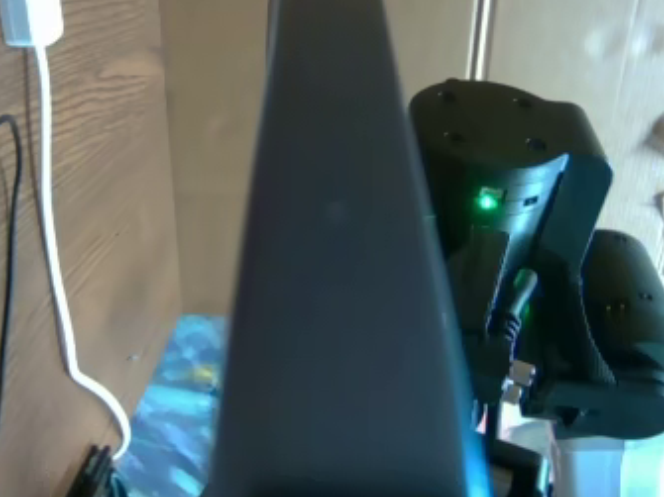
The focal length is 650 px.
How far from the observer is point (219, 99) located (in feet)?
3.045

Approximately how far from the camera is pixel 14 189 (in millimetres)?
484

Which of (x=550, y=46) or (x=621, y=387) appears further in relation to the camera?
(x=550, y=46)

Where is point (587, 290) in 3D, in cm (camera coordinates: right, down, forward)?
(10.6, 1.7, 28.1)

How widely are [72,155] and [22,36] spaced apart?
0.494ft

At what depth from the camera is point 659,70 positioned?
91.1cm

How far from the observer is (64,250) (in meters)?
0.583

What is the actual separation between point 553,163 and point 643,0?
79.4 cm

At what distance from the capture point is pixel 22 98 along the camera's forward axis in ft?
1.610

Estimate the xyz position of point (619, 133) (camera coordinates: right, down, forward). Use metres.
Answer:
(0.403, -0.163, 0.946)

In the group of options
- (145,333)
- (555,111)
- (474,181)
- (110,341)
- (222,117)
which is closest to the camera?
(474,181)

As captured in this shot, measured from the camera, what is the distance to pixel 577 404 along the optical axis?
0.267m

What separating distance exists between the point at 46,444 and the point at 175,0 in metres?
0.607

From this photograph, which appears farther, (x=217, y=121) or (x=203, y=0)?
(x=217, y=121)

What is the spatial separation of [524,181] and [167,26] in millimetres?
785

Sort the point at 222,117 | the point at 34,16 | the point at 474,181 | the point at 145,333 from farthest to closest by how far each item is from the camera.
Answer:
the point at 222,117, the point at 145,333, the point at 34,16, the point at 474,181

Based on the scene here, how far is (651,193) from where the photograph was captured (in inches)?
38.63

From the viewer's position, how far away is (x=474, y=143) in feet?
0.721

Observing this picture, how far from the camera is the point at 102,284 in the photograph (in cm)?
68.1

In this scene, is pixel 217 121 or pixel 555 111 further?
pixel 217 121

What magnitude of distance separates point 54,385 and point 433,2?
672 millimetres

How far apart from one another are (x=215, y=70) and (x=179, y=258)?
306mm

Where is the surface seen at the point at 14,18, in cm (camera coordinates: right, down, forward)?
(-23.4, -17.0, 45.2)
